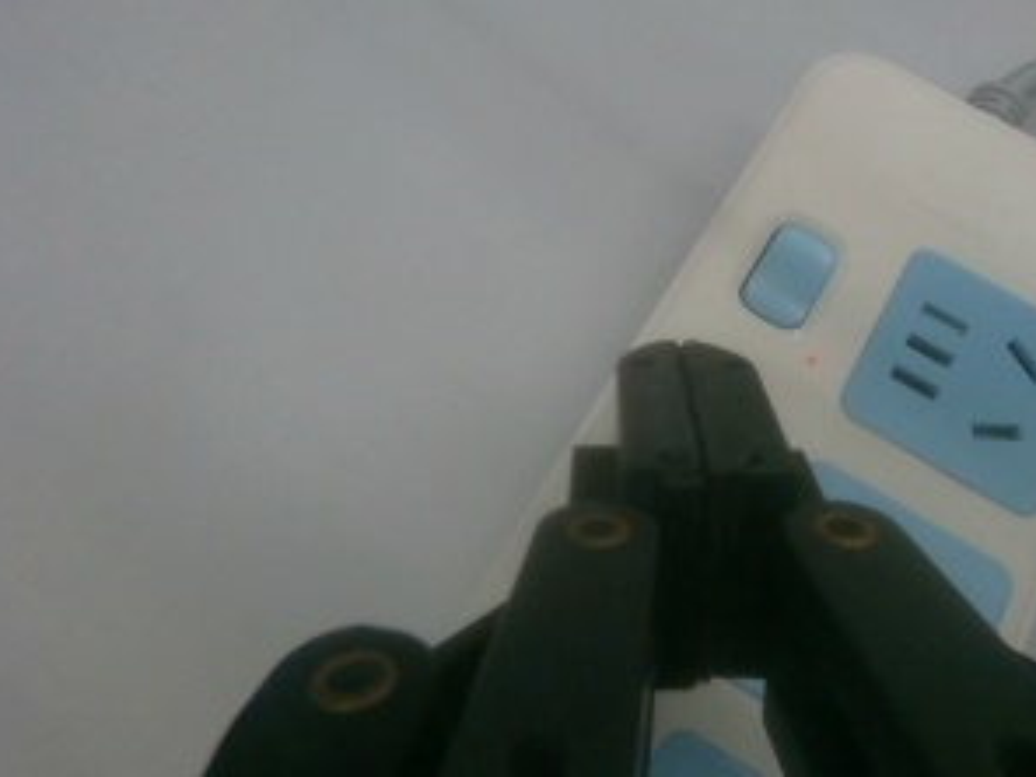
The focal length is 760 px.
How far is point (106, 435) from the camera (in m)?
0.136
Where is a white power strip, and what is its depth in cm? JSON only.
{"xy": [922, 288], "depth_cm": 12.5}
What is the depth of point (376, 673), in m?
0.056
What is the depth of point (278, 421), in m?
0.139
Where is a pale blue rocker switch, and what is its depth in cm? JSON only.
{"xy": [792, 274], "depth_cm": 12.4}
